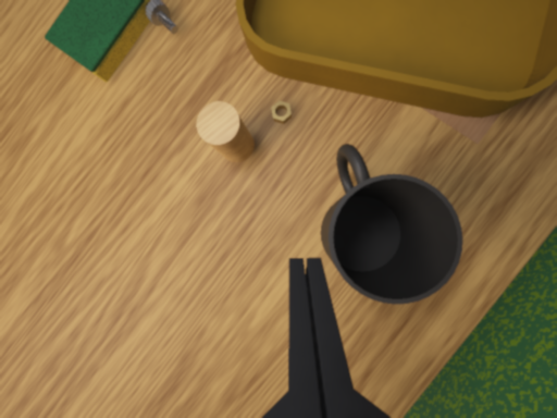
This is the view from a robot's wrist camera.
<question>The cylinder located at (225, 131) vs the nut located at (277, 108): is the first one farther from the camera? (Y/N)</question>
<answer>N</answer>
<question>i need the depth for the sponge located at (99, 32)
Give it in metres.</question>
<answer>0.305 metres</answer>
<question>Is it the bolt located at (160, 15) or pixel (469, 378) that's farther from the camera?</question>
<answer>pixel (469, 378)</answer>
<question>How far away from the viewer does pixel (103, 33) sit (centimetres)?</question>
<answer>30.4 centimetres</answer>
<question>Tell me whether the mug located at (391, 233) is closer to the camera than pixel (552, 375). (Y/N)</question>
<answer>Y</answer>
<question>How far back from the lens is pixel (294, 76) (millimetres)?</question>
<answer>301 millimetres</answer>
